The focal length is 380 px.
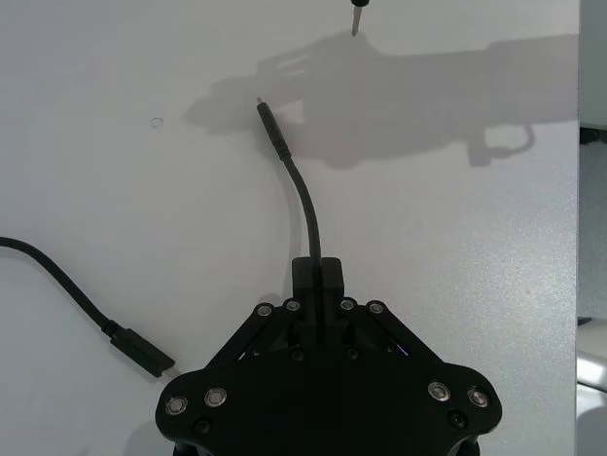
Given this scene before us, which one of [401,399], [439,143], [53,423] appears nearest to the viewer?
[401,399]

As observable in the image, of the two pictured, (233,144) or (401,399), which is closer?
(401,399)

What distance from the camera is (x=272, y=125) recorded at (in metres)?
0.213

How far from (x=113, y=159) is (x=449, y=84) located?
0.204 m

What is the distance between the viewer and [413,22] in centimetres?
25.1

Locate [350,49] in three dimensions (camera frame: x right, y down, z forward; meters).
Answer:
(0.030, -0.114, 0.243)

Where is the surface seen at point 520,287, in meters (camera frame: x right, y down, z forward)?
(0.107, 0.029, 0.187)

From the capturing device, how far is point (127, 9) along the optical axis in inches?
10.10

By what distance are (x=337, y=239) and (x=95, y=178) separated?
13.9 centimetres

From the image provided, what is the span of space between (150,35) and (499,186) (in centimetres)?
23.8

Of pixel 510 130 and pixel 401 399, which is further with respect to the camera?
pixel 510 130

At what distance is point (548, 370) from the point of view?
0.569ft

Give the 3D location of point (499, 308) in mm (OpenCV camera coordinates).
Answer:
(95, 39, 184)

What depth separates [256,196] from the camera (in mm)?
207

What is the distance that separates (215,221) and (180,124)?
2.69 inches

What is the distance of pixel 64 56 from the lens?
24.6cm

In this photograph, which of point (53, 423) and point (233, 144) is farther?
point (233, 144)

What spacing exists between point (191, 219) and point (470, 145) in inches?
6.31

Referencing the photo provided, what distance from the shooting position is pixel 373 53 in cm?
24.2

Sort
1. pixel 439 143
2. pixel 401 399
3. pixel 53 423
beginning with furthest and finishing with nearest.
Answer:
pixel 439 143 > pixel 53 423 > pixel 401 399

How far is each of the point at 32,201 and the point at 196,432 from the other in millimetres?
180

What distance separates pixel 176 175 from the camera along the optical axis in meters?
0.213

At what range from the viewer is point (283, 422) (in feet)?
0.311
